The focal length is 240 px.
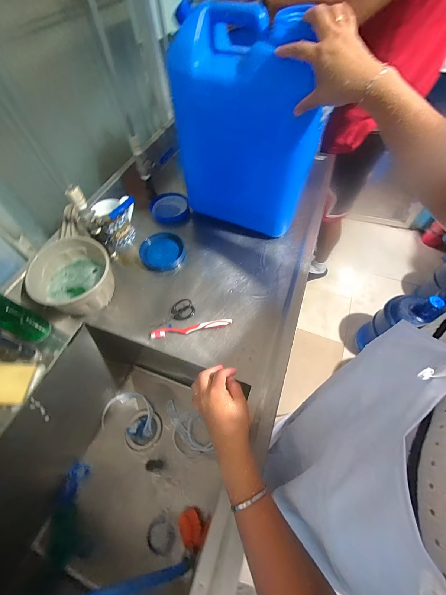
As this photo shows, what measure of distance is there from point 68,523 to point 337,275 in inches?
70.30

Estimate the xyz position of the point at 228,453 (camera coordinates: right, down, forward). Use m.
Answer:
(0.008, 0.209, 0.321)

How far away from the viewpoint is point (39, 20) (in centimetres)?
74.4

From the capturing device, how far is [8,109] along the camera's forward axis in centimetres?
58.6

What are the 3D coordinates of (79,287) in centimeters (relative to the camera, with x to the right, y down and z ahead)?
(-33.5, -2.3, 55.9)

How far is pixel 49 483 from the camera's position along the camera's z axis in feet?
2.20

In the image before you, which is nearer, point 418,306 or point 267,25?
point 267,25

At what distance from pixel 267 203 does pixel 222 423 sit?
52.4 cm

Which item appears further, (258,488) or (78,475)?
(78,475)

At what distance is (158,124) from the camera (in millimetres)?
923

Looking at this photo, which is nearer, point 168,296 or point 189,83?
point 189,83

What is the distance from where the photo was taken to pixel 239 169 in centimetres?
56.1

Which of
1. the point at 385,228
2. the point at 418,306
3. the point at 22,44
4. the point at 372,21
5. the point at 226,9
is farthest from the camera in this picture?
the point at 385,228

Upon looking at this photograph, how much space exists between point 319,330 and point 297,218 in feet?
2.28

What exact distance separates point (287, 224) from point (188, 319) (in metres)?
0.38

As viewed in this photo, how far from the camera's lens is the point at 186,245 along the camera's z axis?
683 mm

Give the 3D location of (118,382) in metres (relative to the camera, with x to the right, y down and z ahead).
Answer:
(-0.378, 0.307, 0.869)

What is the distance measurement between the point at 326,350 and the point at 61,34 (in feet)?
5.79

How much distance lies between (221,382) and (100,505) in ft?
2.15

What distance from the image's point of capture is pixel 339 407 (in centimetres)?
27.6

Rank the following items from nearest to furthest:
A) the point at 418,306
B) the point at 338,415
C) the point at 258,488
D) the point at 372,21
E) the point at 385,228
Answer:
the point at 338,415 < the point at 258,488 < the point at 372,21 < the point at 418,306 < the point at 385,228

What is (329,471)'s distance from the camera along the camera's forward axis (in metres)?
0.23

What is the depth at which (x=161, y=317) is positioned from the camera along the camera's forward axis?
1.928 ft
